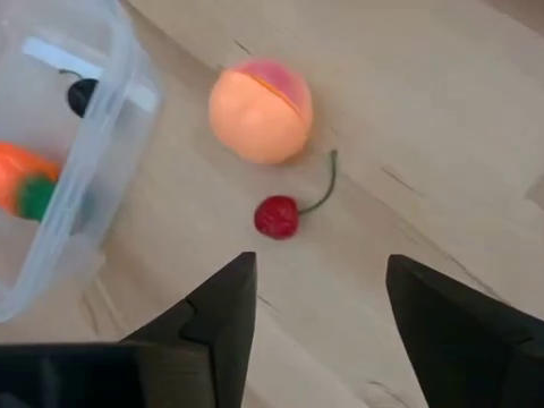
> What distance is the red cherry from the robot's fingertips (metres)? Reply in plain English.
Estimated at 0.09 m.
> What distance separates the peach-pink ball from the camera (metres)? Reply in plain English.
0.17 m, roughly.
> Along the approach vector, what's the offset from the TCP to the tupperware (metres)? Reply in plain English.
0.07 m forward.
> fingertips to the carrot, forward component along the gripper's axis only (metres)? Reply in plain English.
Still 0.11 m.
